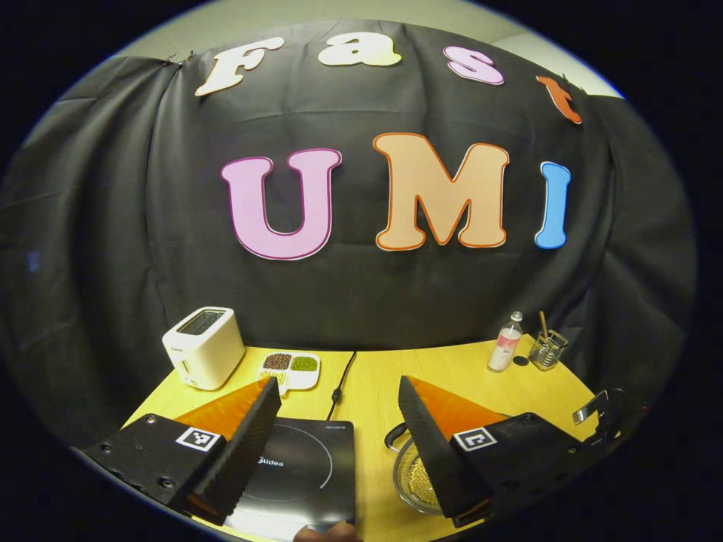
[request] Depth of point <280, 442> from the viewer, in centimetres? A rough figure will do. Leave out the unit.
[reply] 29
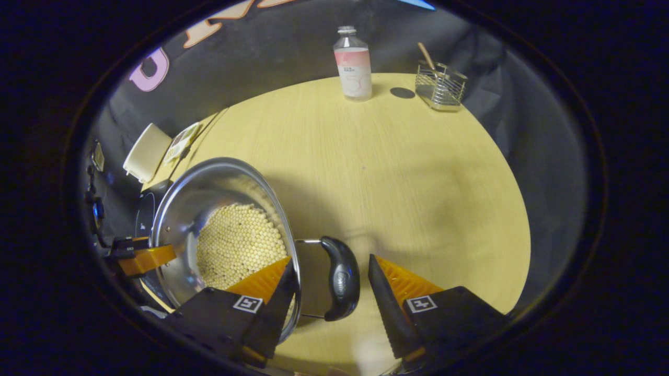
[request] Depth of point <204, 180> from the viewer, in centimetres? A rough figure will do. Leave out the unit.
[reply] 19
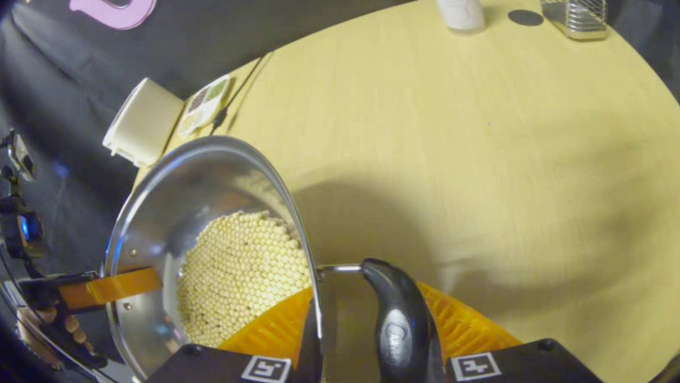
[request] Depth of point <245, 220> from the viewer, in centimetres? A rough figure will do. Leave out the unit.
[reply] 23
